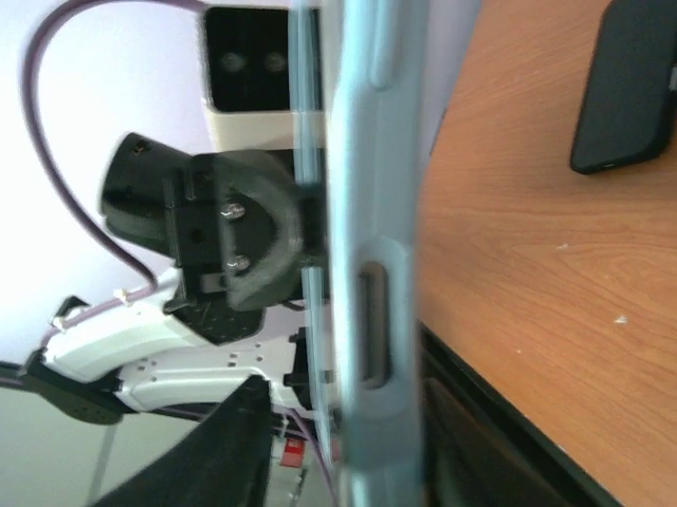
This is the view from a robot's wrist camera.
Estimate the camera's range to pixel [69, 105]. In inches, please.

Maybe 24.4in.

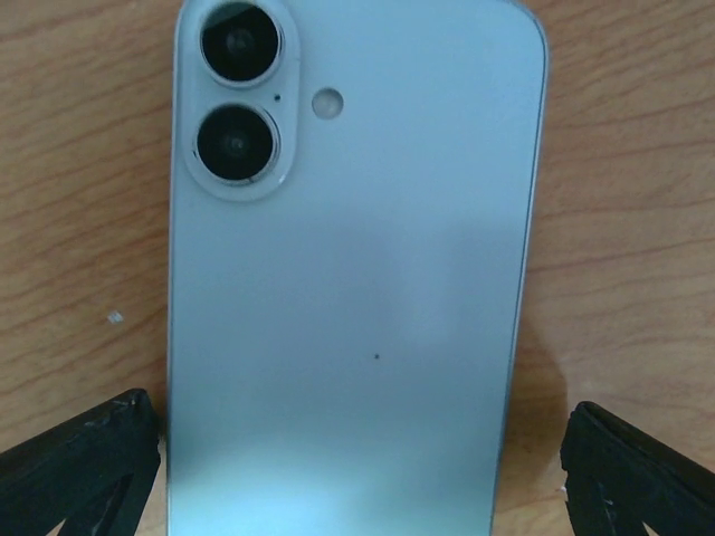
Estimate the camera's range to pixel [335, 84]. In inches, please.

Maybe 3.2in.

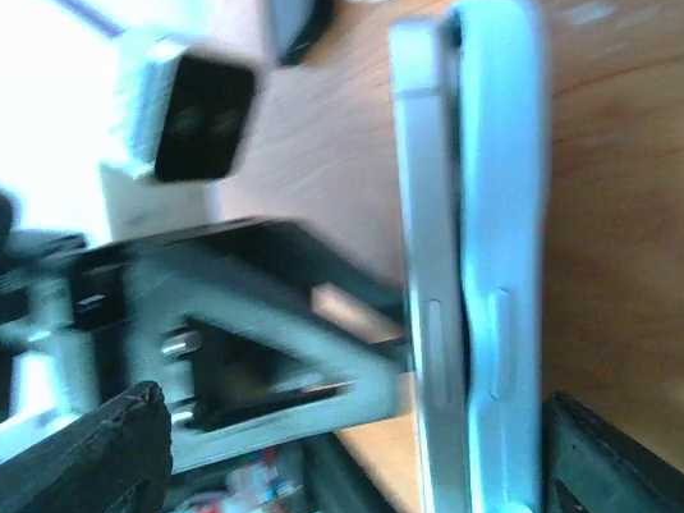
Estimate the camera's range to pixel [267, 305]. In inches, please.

Maybe 5.2in.

